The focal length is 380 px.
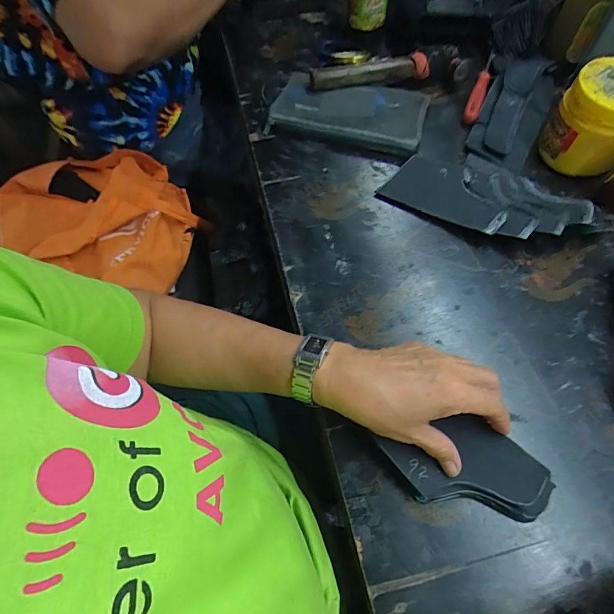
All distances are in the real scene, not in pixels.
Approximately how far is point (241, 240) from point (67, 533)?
126.0 cm

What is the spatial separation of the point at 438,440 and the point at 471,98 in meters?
0.456

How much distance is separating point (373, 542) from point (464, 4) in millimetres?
683

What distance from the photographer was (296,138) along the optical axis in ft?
1.721

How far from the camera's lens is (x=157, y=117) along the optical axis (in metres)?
0.738

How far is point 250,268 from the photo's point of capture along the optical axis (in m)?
1.355

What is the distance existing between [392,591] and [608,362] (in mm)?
293

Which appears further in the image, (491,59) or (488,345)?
(491,59)

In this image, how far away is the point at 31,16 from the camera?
61.2 cm

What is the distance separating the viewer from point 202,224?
730 millimetres

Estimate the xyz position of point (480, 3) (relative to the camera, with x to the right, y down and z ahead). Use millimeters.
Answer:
(244, -427, 544)

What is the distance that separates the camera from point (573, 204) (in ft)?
1.352

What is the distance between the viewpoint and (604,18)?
460 millimetres

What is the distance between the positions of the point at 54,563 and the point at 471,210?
1.493 ft

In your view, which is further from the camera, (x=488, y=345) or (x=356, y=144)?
(x=356, y=144)

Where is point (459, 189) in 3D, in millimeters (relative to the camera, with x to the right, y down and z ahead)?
(181, -139, 452)

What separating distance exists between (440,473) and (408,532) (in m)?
0.054

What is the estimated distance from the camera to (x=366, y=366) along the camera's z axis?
289mm

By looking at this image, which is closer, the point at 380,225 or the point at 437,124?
the point at 380,225

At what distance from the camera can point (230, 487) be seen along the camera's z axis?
0.235 m

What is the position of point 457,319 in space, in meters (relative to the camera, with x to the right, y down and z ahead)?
(0.156, 0.013, 0.390)

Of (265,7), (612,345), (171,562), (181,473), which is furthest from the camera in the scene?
(265,7)

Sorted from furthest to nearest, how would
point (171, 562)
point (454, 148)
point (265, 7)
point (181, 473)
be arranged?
point (265, 7), point (454, 148), point (181, 473), point (171, 562)
